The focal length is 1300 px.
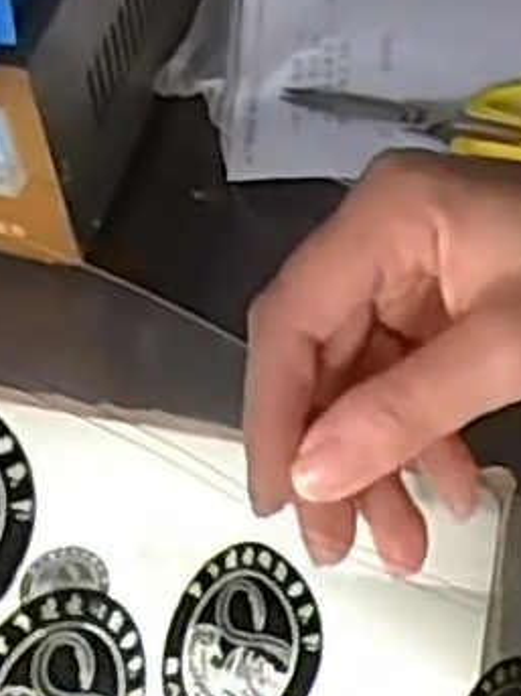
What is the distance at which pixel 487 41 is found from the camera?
0.797 metres

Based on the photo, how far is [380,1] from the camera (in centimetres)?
79.4

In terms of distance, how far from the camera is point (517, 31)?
0.792 meters

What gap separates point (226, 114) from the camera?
2.482 feet

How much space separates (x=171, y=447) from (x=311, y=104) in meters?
0.236

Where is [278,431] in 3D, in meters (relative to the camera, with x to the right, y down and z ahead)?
(0.004, 0.018, 0.282)

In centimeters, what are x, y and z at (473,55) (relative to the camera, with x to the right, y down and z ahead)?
(13.4, -18.4, 80.1)

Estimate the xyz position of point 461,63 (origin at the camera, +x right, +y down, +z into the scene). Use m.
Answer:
(0.127, -0.179, 0.805)

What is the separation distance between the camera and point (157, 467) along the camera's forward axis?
2.146 ft

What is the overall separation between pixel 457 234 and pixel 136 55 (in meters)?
0.576

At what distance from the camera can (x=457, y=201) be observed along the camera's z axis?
0.914ft

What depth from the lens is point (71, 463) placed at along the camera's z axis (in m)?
0.660

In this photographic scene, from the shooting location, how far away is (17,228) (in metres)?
0.684

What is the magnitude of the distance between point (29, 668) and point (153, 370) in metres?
0.504

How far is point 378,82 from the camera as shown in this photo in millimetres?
779
